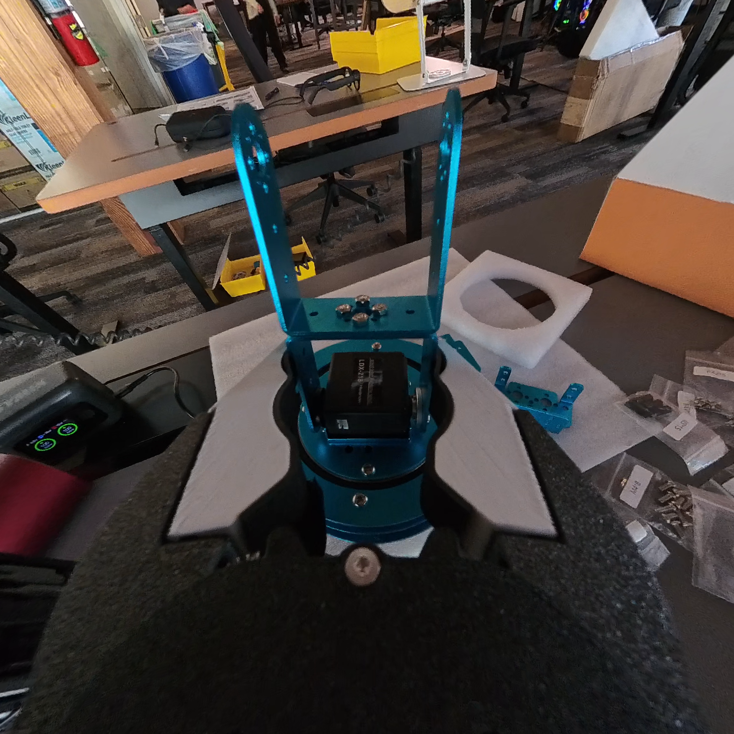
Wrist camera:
Depth check: which is nearer the camera, point [658, 293] or point [733, 579]?
Answer: Point [733, 579]
Which one's nearer, point [412, 114] or point [476, 101]?
Answer: Point [412, 114]
Which of the two, point [39, 597] or point [559, 168], is further from the camera?
Answer: Point [559, 168]
How far apart are point [39, 597] and point [38, 143] in real space, point to point?
Answer: Approx. 4.119 m
How far are point [476, 101] and point [559, 168] from each other?
Answer: Approx. 1.351 m
If you stretched a string from point [733, 579] straight to point [412, 114], how long would it be?
Answer: Approx. 1.109 m
Give me the depth of point [38, 143].
Answer: Approx. 2.591 m
